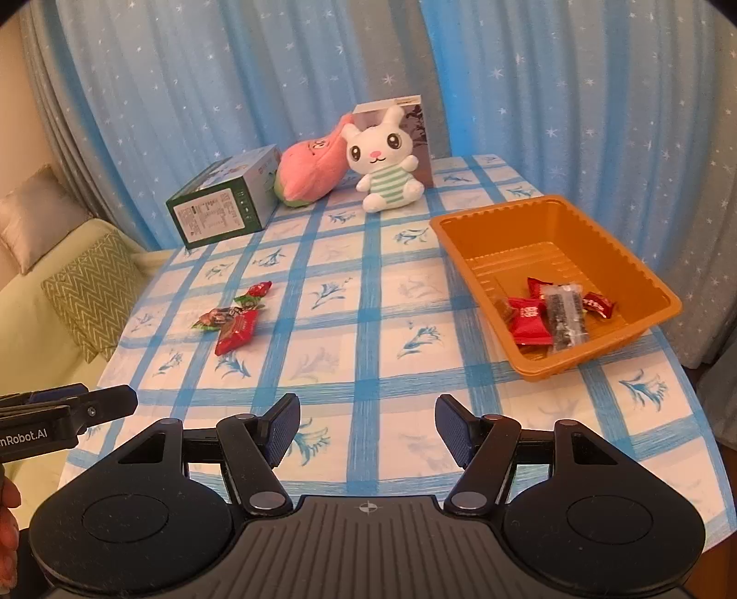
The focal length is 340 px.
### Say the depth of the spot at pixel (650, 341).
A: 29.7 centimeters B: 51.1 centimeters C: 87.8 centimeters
A

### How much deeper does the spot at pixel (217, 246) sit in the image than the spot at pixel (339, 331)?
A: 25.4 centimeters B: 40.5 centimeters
A

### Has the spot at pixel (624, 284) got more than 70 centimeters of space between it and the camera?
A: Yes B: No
B

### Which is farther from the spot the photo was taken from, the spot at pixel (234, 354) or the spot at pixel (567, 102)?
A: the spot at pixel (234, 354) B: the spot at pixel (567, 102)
B

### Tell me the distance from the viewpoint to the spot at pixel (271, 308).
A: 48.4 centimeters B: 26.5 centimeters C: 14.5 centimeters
A

